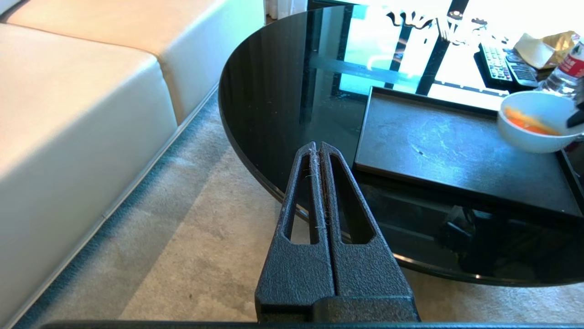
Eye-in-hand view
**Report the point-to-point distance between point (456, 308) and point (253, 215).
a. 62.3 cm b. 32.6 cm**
a

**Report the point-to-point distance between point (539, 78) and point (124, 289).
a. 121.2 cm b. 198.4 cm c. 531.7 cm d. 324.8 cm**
a

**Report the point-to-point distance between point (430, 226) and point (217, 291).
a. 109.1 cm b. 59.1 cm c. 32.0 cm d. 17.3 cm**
b

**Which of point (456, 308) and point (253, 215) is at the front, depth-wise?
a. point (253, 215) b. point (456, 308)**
b

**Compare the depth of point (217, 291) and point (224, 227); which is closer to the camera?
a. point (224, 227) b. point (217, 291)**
b

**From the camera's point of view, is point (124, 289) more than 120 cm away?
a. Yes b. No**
b

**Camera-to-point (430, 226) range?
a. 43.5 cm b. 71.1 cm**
a

